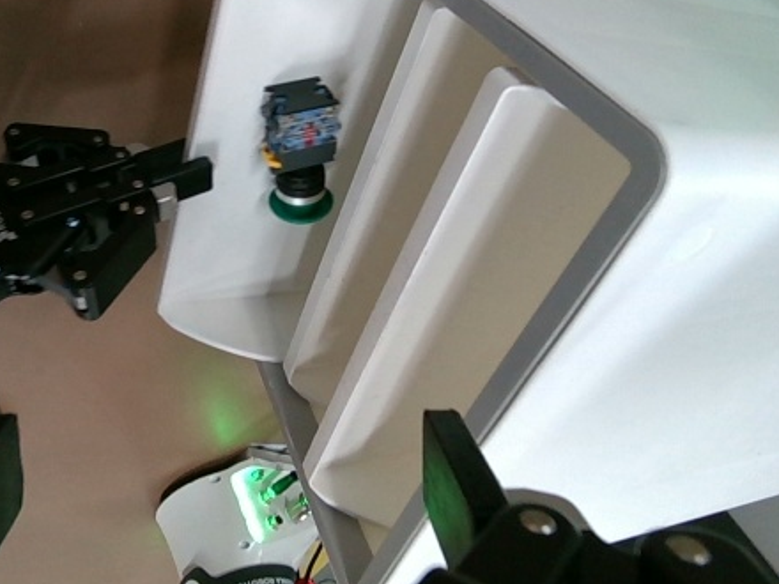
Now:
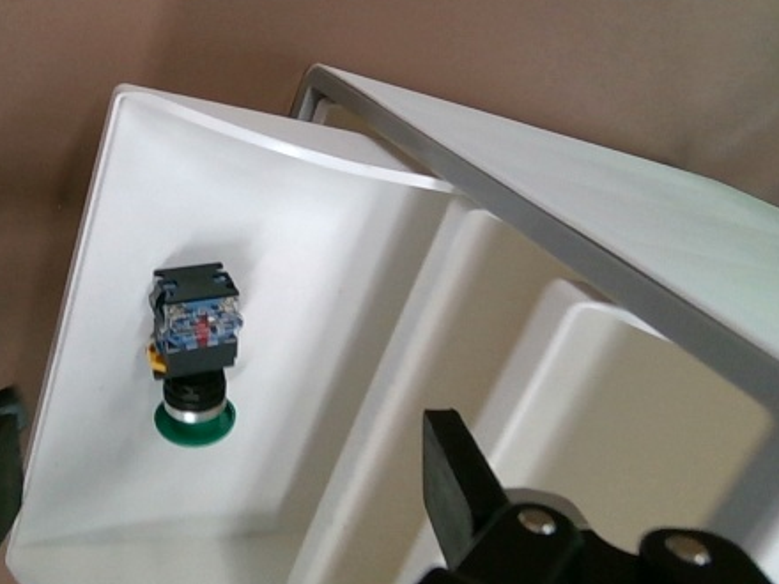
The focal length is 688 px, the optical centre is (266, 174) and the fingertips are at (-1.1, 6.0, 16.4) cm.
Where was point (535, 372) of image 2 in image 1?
[476, 148]
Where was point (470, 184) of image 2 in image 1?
out of view
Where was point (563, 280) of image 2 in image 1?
[501, 67]
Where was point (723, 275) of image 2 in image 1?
[642, 56]
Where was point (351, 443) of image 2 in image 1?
[344, 215]
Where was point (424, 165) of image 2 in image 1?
out of view
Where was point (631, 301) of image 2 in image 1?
[546, 82]
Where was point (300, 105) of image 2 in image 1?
out of view
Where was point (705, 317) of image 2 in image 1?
[598, 92]
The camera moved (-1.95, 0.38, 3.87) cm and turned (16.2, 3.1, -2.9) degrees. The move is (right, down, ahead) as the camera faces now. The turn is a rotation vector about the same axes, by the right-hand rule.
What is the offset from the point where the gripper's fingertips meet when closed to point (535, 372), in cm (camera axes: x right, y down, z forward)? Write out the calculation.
Match in image 1: (476, 148)
Lens distortion: small
With the camera's turn undone = (476, 148) rotated by (-16.2, -3.1, 2.9) degrees = (438, 355)
Disparity in x = 438 - 535 = -97 px
Pixels from centre = 438 - 266 = 172 px
Depth = (focal length * move right - pixels from centre * move ahead) / disparity = (688 * (-1.95) - 172 * 3.87) / (-97) = (-1341.6 - 665.64) / (-97) = -2007.24 / (-97) = 20.7 cm
Right of the camera = (x - centre x) * depth / focal length = (535 - 266) * 20.7 / 688 = 8.1 cm
Down from the camera = (y - centre y) * depth / focal length = (372 - 174) * 20.7 / 688 = 6.0 cm
Offset = (right, down, depth) - fingertips = (8.1, 6.0, 20.7) - (-1.1, 6.0, 16.4) = (9.2, 0.0, 4.3) cm
Would closing now pinch that exact spot? no
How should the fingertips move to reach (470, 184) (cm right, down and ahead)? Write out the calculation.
Match in image 1: out of view, so can't triangulate
Depth: about 24.6 cm
Right of the camera = (x - centre x) * depth / focal length = (470 - 266) * 24.6 / 688 = 7.3 cm
Down from the camera = (y - centre y) * depth / focal length = (184 - 174) * 24.6 / 688 = 0.4 cm
Offset = (right, down, depth) - fingertips = (7.3, 0.4, 24.6) - (-1.1, 6.0, 16.4) = (8.4, -5.6, 8.2) cm
Would closing now pinch that exact spot? no
